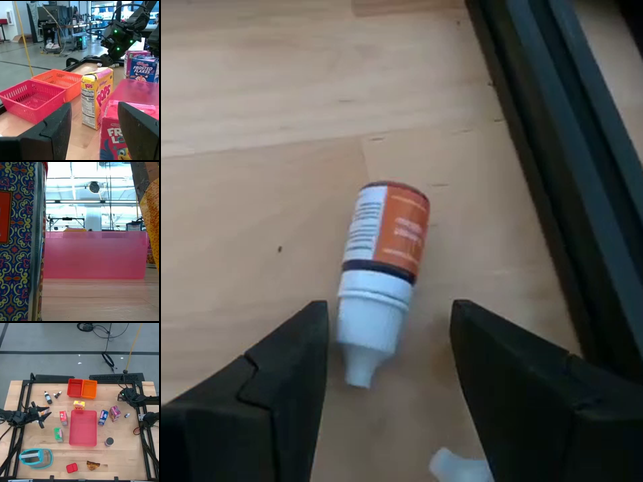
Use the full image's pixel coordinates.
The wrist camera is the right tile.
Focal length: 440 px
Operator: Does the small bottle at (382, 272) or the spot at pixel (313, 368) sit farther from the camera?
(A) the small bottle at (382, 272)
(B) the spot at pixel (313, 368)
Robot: (A) the small bottle at (382, 272)
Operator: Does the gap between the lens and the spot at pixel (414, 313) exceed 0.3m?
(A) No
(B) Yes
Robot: (A) No
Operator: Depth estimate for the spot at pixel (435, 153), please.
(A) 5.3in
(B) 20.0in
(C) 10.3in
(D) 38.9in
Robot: (A) 5.3in
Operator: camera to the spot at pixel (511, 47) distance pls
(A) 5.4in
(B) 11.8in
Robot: (A) 5.4in
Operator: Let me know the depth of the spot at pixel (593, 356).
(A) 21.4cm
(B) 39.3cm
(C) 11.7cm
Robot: (C) 11.7cm
